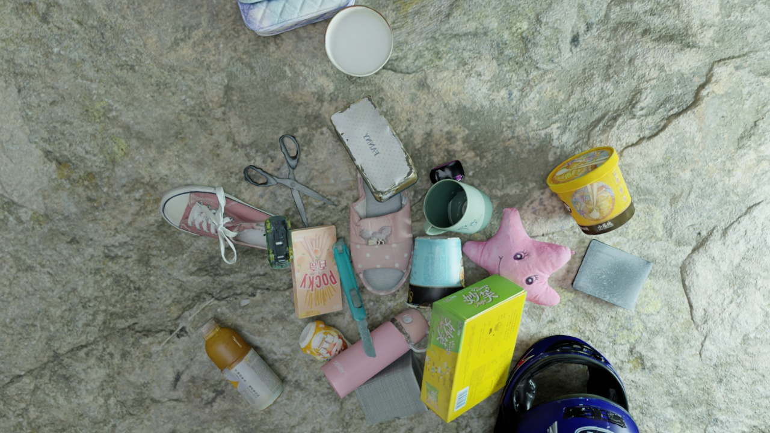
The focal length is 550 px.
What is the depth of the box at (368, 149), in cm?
92.8
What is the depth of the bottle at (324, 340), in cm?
100.1
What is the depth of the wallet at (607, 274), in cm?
99.7
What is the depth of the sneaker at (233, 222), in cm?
96.0
